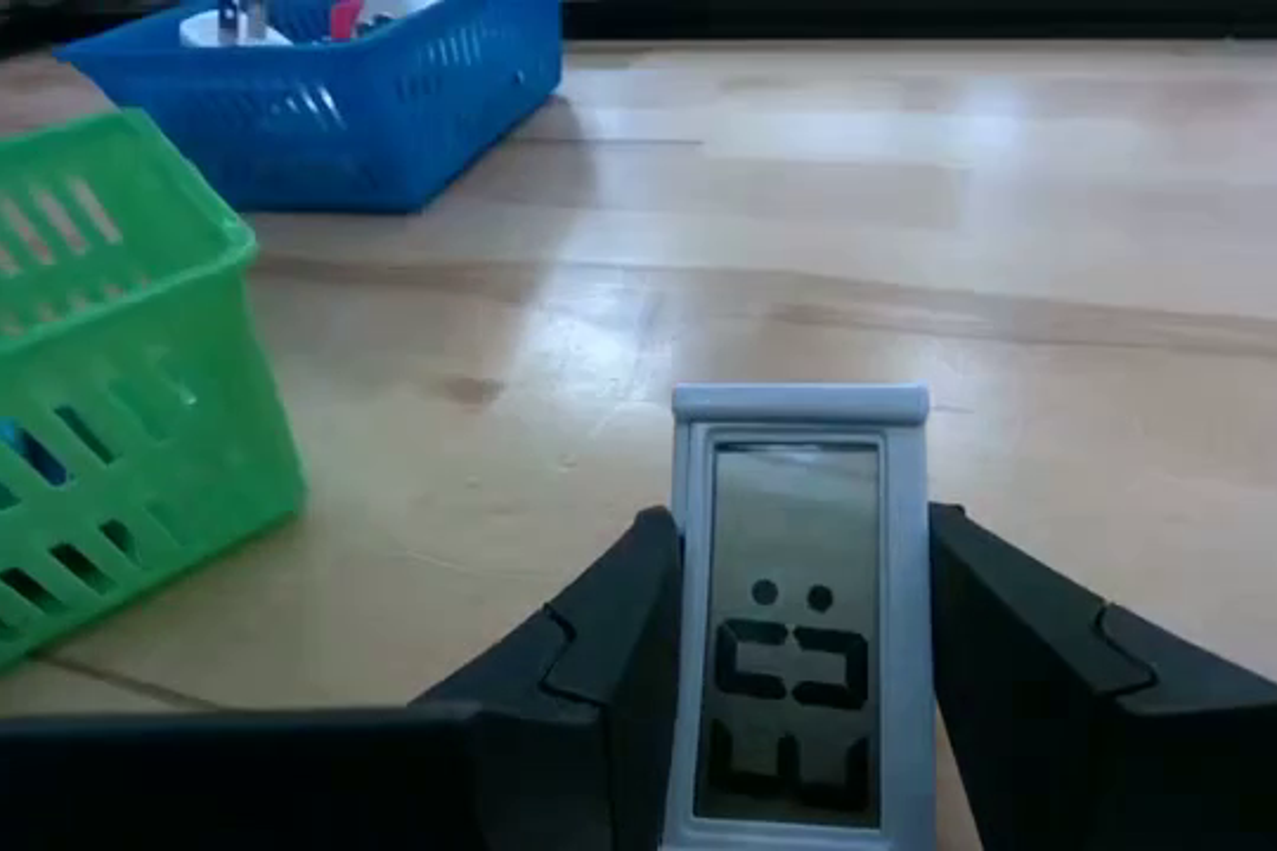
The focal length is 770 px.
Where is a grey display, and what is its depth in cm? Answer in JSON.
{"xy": [786, 767], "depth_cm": 9.5}
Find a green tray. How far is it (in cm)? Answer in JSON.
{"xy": [145, 464], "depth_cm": 12.8}
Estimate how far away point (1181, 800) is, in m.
0.051
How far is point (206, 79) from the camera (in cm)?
23.9
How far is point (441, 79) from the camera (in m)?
0.253
